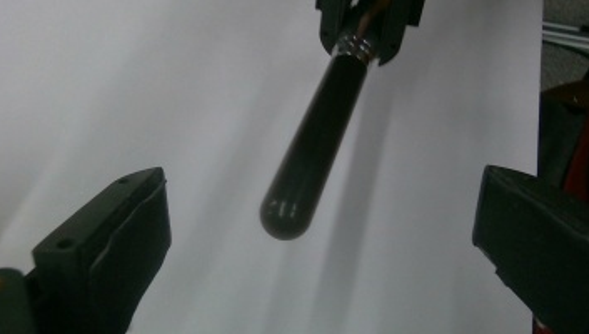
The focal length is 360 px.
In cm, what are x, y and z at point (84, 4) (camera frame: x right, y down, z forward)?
(-17.0, -13.2, 28.4)

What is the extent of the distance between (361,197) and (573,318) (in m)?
0.139

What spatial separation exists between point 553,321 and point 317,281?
122mm

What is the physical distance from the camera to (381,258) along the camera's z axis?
0.191 metres

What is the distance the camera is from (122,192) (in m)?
0.078

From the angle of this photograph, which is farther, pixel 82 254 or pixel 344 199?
pixel 344 199

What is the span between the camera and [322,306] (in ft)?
0.592

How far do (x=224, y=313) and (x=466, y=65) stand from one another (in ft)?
0.719

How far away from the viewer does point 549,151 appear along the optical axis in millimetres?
289

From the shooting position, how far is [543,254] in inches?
2.95

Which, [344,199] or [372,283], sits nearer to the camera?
[372,283]

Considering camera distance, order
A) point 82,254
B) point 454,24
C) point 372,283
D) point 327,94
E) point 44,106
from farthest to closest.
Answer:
point 454,24 → point 44,106 → point 372,283 → point 327,94 → point 82,254

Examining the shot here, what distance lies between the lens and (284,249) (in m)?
0.193

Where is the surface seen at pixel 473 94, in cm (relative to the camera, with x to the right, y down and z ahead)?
(11.7, -4.7, 23.8)

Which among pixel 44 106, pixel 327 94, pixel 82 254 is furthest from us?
pixel 44 106

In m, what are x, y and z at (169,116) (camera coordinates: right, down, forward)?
(-0.082, -0.033, 0.234)

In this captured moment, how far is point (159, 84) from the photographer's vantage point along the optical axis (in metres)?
0.246

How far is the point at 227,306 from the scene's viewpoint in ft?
0.593

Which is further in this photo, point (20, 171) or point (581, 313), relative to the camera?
point (20, 171)

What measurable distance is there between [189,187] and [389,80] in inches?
5.79

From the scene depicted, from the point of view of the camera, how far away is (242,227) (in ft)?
0.654

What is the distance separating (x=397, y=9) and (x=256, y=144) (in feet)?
0.369

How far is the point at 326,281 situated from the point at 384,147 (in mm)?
87
